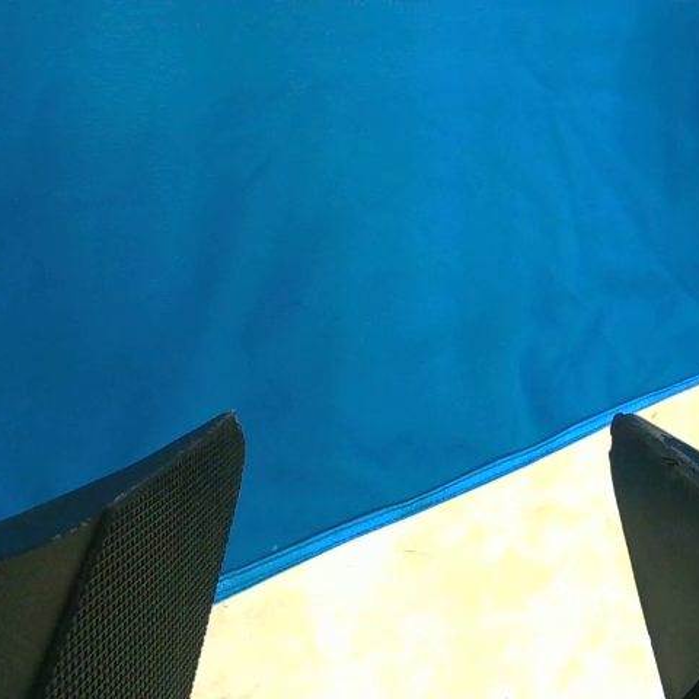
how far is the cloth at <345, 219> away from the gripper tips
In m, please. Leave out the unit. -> 0.157
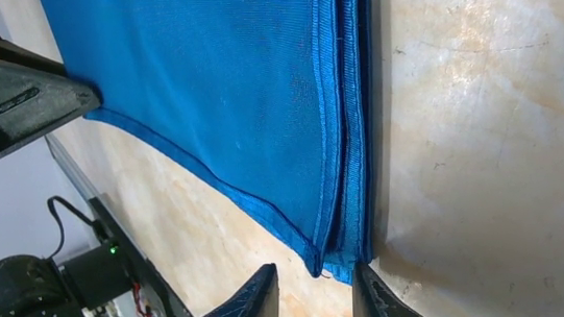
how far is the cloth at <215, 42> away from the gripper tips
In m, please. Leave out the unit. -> 0.092
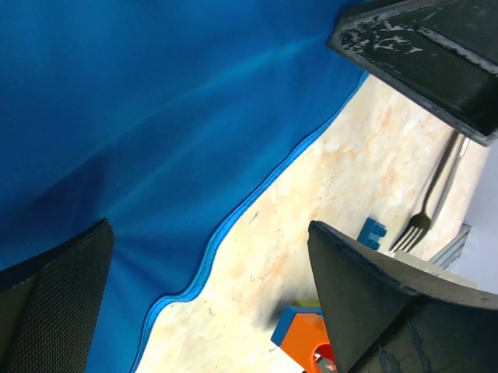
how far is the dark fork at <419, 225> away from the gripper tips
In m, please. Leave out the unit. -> 0.381
